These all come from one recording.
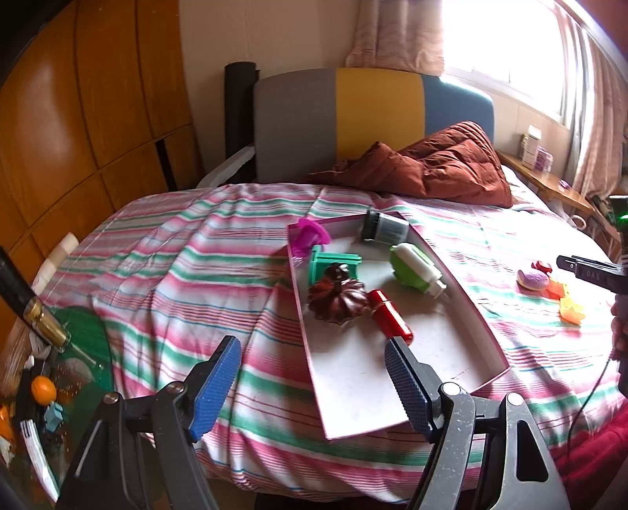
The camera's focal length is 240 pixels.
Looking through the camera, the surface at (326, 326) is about 10.2 inches away.
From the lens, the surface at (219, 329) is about 10.5 inches away.
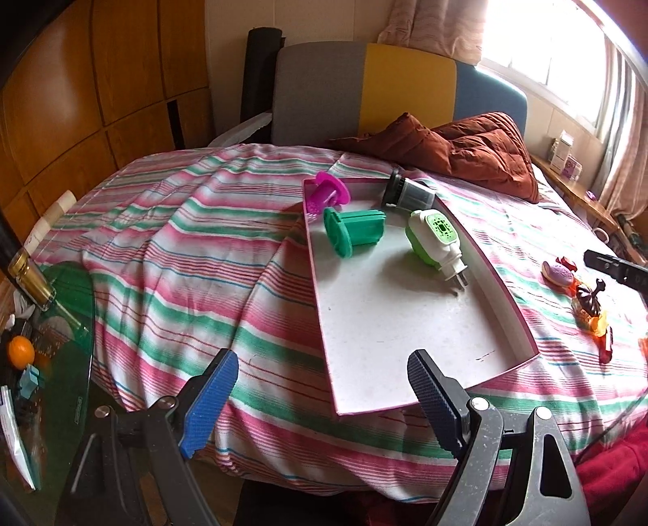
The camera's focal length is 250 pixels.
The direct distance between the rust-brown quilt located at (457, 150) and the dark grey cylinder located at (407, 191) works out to 11.4 inches.
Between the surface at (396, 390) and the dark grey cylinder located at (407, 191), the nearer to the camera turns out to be the surface at (396, 390).
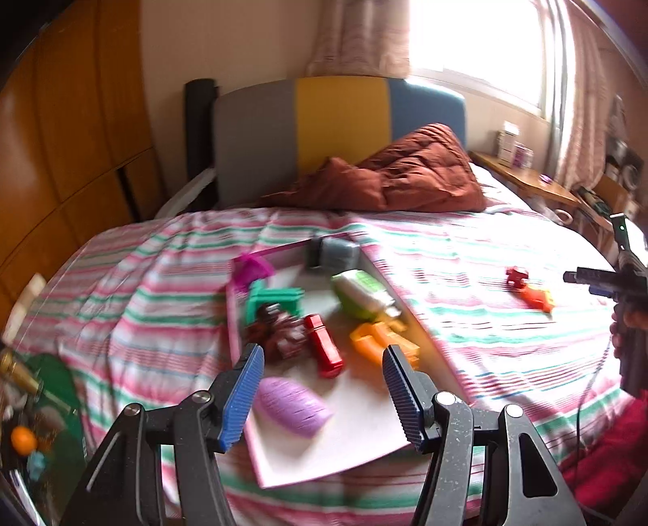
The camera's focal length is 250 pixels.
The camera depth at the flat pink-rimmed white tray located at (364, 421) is 7.8 inches.
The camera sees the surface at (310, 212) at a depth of 19.8 inches.
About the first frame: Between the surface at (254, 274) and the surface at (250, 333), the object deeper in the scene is the surface at (254, 274).
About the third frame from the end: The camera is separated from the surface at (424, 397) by 2.7 inches.
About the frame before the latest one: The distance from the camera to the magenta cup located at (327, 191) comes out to 11.7 inches.
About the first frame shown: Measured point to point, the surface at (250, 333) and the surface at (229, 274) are 4.5 inches apart.
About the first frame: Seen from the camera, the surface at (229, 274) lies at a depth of 13.4 inches.
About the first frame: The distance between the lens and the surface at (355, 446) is 6.5 inches.
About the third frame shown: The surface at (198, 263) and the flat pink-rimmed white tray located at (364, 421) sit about 14.0 inches from each other.
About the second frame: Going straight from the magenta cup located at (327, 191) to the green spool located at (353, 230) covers 3.1 inches.
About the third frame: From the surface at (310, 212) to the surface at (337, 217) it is 2.6 inches.
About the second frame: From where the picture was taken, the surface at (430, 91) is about 27.3 inches away.
